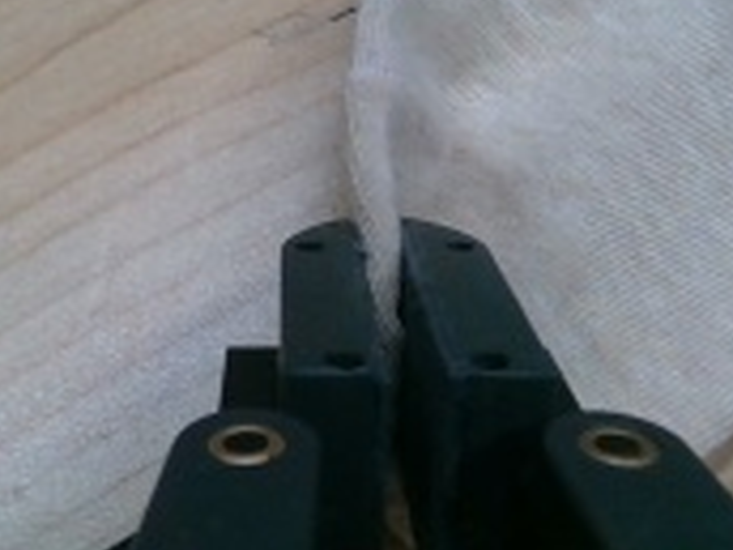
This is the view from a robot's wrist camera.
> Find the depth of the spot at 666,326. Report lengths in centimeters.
approx. 10.2cm
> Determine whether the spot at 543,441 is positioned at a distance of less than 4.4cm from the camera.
nope
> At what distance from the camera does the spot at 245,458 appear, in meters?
approx. 0.068m
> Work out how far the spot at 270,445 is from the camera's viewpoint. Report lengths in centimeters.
approx. 7.0cm
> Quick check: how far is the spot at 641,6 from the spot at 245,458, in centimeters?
approx. 9.4cm
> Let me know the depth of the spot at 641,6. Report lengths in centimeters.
approx. 13.1cm
